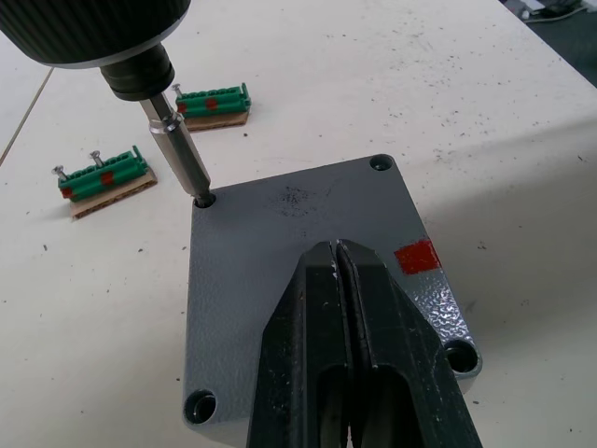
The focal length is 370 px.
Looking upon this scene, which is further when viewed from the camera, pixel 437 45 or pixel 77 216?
pixel 437 45

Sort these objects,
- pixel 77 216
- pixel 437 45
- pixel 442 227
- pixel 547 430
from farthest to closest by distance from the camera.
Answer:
pixel 437 45, pixel 77 216, pixel 442 227, pixel 547 430

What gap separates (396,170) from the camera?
4.87 inches

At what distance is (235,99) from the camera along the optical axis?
0.235 meters

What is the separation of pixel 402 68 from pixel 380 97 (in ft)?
0.121

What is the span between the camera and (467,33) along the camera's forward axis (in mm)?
275

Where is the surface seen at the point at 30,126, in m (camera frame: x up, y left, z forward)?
(0.072, 0.203, 0.275)

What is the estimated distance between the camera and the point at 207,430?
84mm

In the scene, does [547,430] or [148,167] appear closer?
[547,430]

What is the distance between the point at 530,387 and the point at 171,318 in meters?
0.143

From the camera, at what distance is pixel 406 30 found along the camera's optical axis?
0.946ft

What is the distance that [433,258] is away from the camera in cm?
10.2

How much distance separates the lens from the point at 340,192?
0.120 metres

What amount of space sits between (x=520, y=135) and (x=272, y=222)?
16.5cm

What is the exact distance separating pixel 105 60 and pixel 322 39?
0.852 ft

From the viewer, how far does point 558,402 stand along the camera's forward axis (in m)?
0.124

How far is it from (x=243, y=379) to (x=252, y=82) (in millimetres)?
230

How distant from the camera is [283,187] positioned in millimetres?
125

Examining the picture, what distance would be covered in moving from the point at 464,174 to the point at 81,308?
0.201 m

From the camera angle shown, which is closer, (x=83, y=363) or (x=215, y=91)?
(x=83, y=363)

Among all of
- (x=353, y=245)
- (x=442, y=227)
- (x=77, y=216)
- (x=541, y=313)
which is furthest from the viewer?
(x=77, y=216)

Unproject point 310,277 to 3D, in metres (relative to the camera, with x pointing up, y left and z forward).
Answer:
(-0.012, -0.002, 0.081)

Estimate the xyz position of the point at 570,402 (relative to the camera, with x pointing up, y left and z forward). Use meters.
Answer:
(-0.061, -0.092, 0.123)
